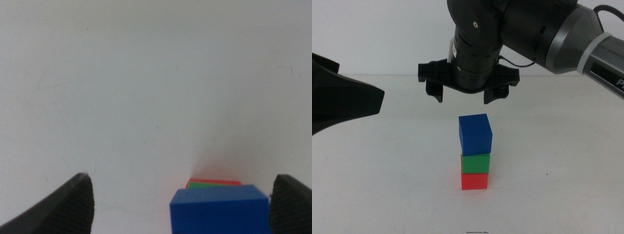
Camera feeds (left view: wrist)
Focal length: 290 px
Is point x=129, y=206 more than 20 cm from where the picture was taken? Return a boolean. True
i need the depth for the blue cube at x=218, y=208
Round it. About 16 cm.
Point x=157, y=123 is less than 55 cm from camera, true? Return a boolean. True
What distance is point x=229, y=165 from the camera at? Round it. About 29 cm.
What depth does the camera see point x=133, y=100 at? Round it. About 31 cm.
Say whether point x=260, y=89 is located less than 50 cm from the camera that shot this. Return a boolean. True
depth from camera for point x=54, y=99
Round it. About 32 cm.
